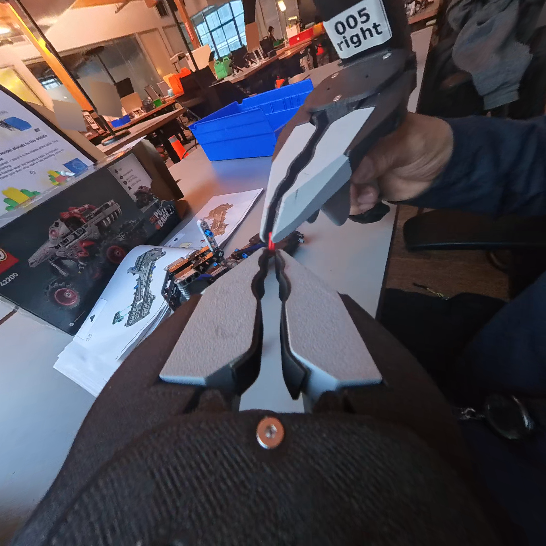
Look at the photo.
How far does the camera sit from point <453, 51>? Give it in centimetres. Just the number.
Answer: 78.5
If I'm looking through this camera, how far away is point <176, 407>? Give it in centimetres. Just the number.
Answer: 5.8
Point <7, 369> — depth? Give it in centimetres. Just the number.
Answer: 30.5
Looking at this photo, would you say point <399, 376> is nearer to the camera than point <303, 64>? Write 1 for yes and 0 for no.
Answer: 1
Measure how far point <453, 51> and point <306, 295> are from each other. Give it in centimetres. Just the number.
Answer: 119.6
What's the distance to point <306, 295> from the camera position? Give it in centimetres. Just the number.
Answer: 9.5
